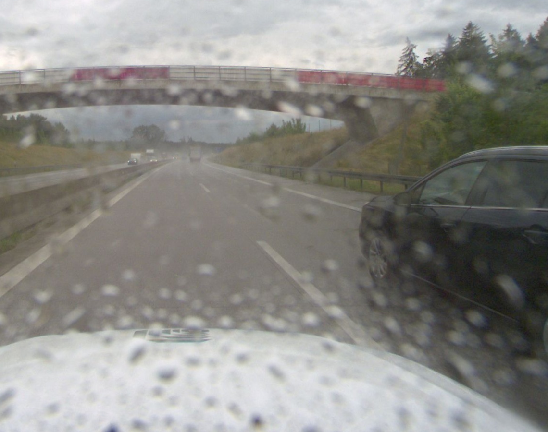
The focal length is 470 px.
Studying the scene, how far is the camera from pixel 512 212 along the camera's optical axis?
3.92m

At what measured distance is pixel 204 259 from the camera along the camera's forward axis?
267 inches

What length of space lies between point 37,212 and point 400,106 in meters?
33.4

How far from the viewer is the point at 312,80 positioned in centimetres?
3702

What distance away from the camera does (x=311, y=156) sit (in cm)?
4668

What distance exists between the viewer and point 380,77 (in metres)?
38.1

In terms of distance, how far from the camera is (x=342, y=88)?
37267mm

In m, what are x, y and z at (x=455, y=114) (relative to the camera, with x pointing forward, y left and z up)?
(19.85, -6.77, 4.02)

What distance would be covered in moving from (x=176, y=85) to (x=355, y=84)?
14.0 meters

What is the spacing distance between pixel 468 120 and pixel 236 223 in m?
13.0

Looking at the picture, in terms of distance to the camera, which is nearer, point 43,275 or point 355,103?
point 43,275

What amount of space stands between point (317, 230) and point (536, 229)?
20.9 feet

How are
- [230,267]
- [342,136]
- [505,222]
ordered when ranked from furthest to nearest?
[342,136] > [230,267] > [505,222]

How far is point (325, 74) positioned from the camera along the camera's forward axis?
37.1 m

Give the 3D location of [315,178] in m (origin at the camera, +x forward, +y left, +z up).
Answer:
(30.33, -2.31, 2.39)

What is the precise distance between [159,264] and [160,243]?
154cm

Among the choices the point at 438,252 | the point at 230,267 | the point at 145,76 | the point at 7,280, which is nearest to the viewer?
the point at 438,252

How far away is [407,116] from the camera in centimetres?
3844

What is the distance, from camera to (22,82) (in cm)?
3218

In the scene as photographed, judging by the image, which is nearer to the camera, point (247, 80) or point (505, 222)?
point (505, 222)

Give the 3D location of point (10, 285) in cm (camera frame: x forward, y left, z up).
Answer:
(510, 309, -85)

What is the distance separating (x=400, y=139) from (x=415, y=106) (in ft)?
23.2

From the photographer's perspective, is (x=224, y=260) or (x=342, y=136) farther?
(x=342, y=136)
